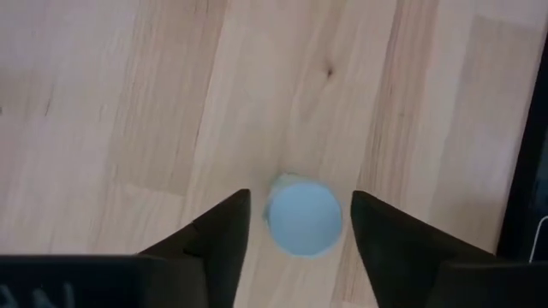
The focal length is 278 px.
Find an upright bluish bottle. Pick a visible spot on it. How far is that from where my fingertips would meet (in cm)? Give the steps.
Where the fingertips would meet: pixel (302, 205), depth ≈ 11.0 cm
Upright bluish bottle: pixel (301, 214), depth ≈ 9.8 cm
Forward = object depth - fingertip depth = 9.8 - 11.0 = -1.2 cm
Right of the fingertips ≈ -0.1 cm
Down from the fingertips ≈ 0.2 cm
Distance = √(forward² + right² + down²) = √((-1.2)² + (-0.1)² + 0.2²) = 1.2 cm
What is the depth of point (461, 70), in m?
0.16
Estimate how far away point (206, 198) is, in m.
0.16
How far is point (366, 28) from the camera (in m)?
0.16
